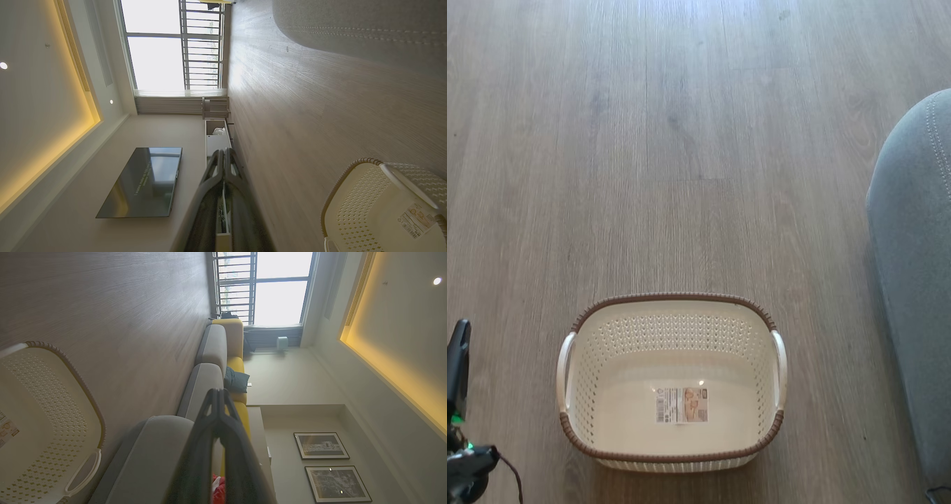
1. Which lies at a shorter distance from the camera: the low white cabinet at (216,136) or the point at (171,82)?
the low white cabinet at (216,136)
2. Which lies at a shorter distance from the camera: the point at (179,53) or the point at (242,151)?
the point at (242,151)
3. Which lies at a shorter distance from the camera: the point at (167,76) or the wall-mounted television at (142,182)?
the wall-mounted television at (142,182)
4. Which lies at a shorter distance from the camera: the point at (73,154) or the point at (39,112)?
the point at (39,112)
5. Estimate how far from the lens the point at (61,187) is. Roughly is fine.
2.1 m
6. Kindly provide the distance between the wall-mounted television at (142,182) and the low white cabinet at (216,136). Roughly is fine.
1.1 m
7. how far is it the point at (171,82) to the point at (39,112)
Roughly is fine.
2.2 m
